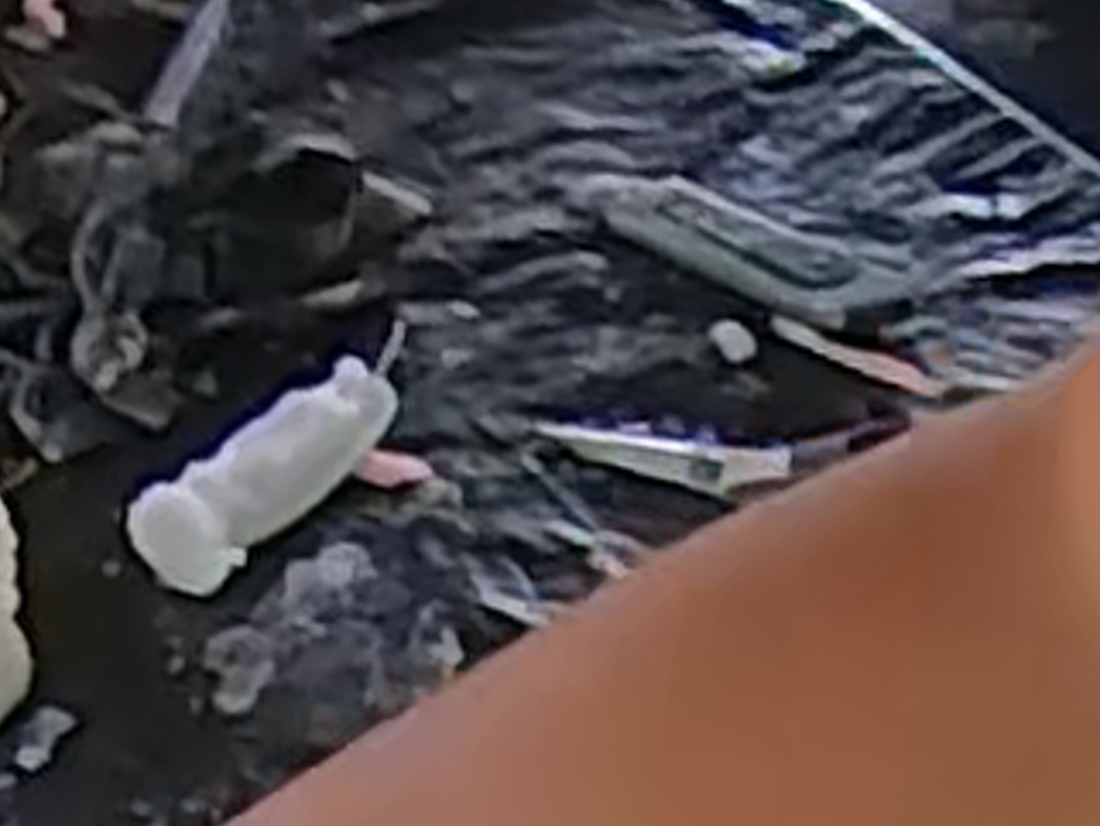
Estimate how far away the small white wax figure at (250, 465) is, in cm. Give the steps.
Endpoints: (146, 565), (393, 384)
True size ≈ 9.3 cm
Apparent size = √((393 − 146)² + (565 − 384)²) = 306 px
Focal length ≈ 2430 px
Distance from the camera = focal length × true size ÷ apparent size = 2430 × 9.3 ÷ 306 = 73.9 cm
